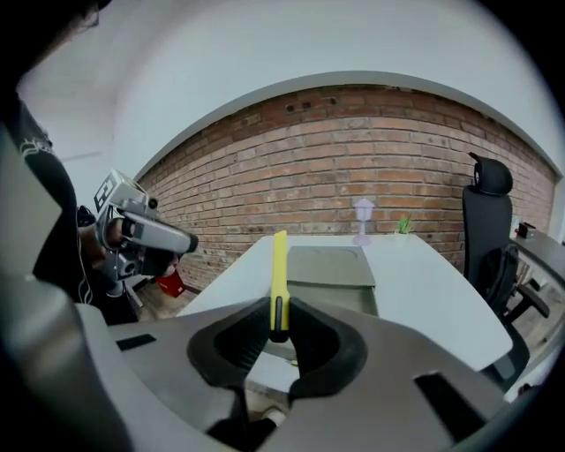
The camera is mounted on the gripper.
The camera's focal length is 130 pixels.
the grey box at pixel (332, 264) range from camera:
33.3 cm
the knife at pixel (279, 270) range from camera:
11.8 cm
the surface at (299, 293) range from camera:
28.5 cm
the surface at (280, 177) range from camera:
60.8 cm
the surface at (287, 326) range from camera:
9.8 cm
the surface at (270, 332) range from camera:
9.7 cm
